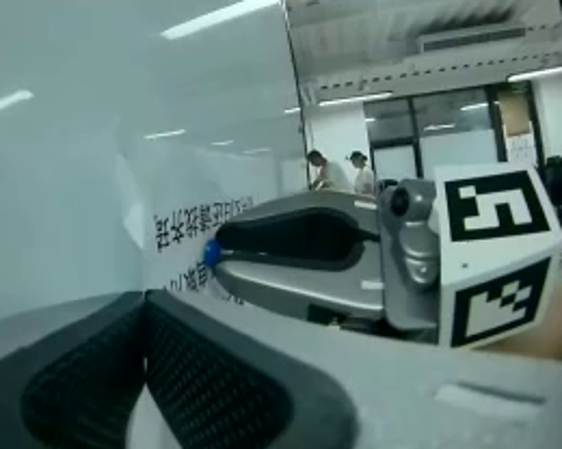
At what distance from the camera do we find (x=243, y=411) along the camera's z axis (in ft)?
0.25

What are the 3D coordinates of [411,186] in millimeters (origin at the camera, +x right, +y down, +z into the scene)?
(79, -20, 207)

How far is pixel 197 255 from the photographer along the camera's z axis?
0.651 ft

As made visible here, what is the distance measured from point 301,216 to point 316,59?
407.2 cm

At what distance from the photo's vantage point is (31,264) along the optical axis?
80 millimetres

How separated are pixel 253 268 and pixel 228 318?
0.339 ft

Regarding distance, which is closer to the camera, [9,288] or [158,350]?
[9,288]

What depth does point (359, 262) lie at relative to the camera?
0.685ft

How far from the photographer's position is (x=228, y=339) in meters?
0.08

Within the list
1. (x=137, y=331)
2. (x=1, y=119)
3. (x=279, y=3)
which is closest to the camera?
(x=1, y=119)

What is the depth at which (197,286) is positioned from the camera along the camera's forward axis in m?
0.20

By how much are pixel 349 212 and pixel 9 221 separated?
0.20 meters

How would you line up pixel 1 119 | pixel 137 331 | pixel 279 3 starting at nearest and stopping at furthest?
pixel 1 119
pixel 137 331
pixel 279 3

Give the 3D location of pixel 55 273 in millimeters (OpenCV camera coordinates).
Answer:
(-69, 19, 88)

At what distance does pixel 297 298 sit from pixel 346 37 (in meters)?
3.83

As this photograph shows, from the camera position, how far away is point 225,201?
0.815 ft

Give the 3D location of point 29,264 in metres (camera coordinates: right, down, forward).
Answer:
(-0.072, 0.016, 0.079)

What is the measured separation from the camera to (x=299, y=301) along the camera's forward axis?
0.655 feet

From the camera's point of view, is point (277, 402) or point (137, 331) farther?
point (137, 331)

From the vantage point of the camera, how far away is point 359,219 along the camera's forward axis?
9.15 inches

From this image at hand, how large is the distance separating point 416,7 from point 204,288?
3.34 metres

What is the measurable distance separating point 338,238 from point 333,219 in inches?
0.54

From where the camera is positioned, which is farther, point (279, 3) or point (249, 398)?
point (279, 3)
